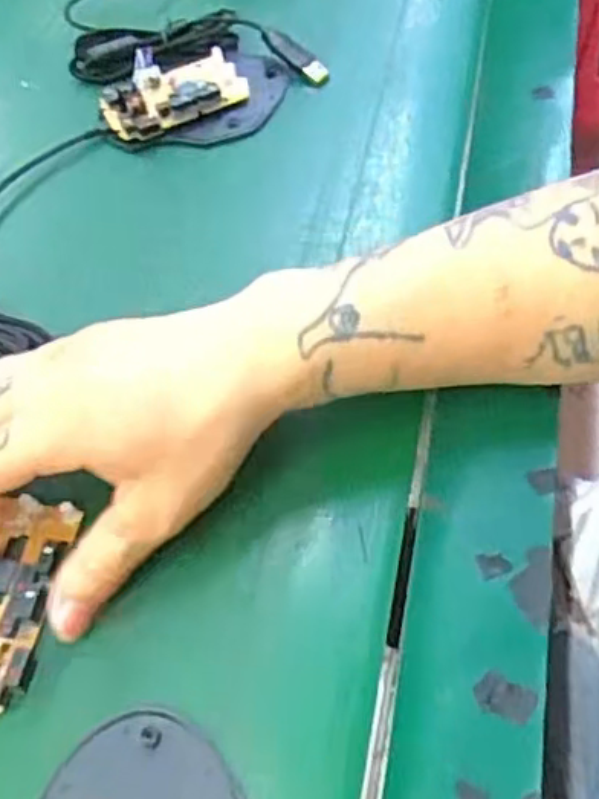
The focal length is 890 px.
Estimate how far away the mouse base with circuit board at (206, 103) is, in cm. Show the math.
Edge pixels: (99, 98), (284, 96)
Actual size: about 10.6 cm
Apparent size = sqrt((284 - 99)^2 + (98 - 96)^2) = 185 px
Depth = focal length * actual size / apparent size = 890 * 10.6 / 185 = 51.0 cm
